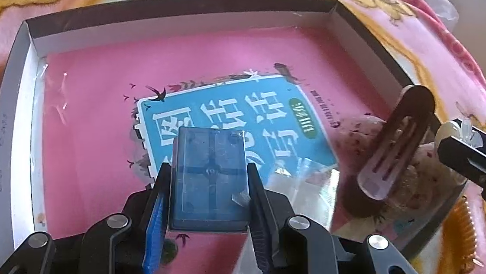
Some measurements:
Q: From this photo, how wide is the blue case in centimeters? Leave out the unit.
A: 3.0
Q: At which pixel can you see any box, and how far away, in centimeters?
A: (8, 135), 11.8 cm
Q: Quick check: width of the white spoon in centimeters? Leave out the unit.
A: not in this picture
